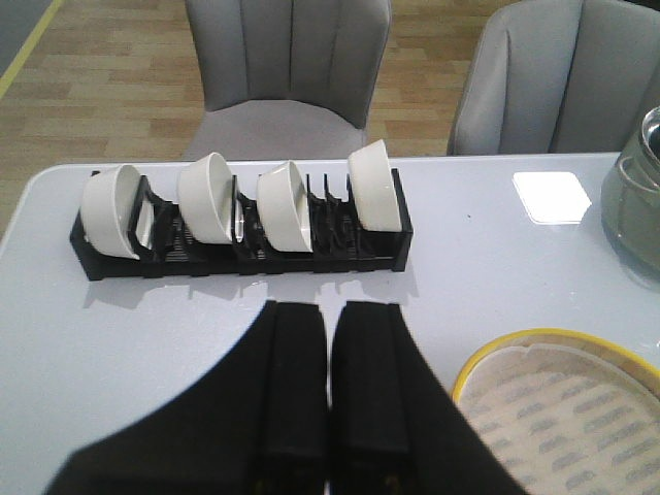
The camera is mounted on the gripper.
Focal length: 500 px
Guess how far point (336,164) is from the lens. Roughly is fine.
32in
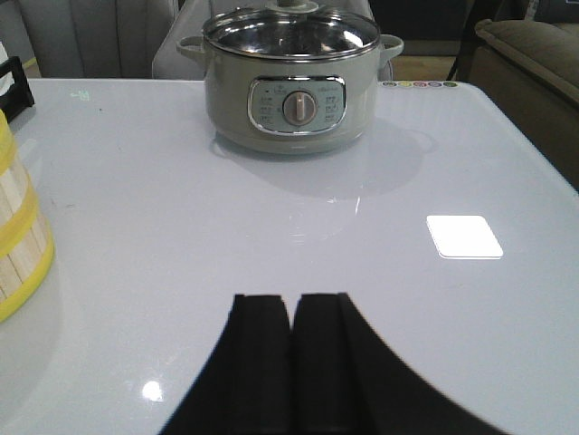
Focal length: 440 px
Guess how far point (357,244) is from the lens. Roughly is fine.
18in
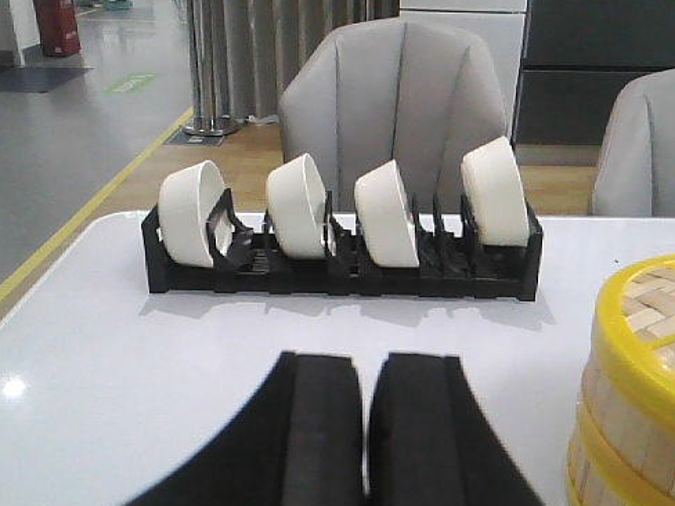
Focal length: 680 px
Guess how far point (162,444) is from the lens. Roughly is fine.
20in
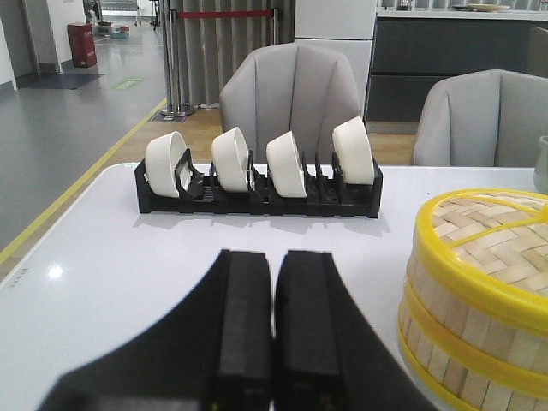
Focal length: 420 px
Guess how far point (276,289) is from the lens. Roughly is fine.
4in
